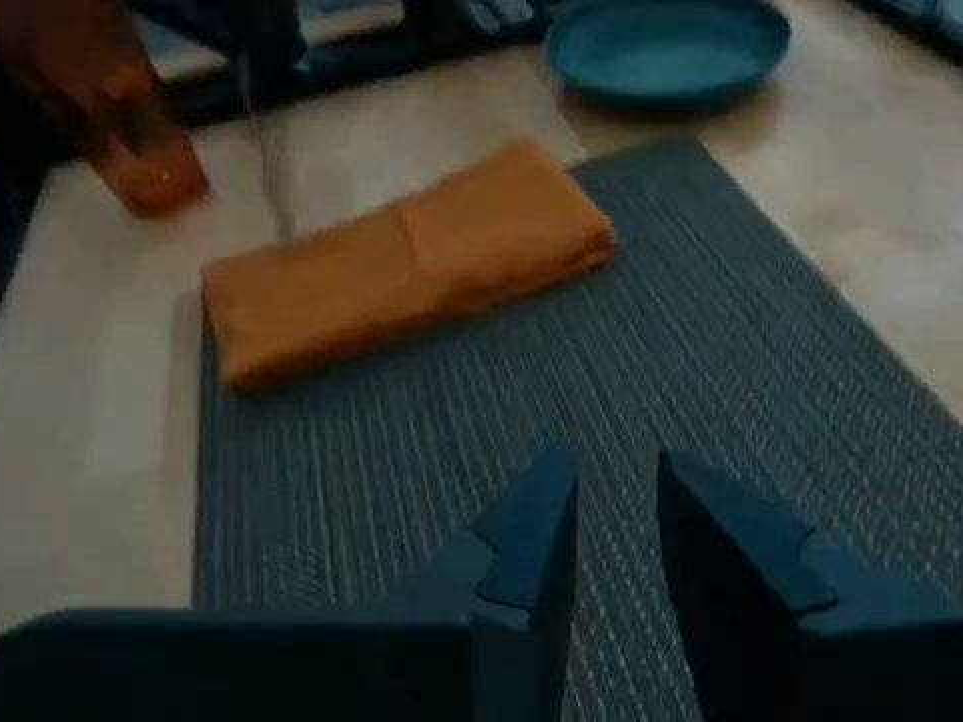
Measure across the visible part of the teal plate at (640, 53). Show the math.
True size ~ 20.3 cm
Edge pixels: (546, 55), (783, 55)
Apparent size = 783 - 546 = 237 px
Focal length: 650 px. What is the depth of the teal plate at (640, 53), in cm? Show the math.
Distance = focal length * true size / apparent size = 650 * 20.3 / 237 = 55.7 cm
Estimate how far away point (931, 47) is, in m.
0.566
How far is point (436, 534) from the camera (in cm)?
30.5
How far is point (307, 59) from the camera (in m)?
0.635
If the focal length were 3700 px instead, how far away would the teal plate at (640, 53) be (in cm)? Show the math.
Distance = focal length * true size / apparent size = 3700 * 20.3 / 237 = 316.9 cm
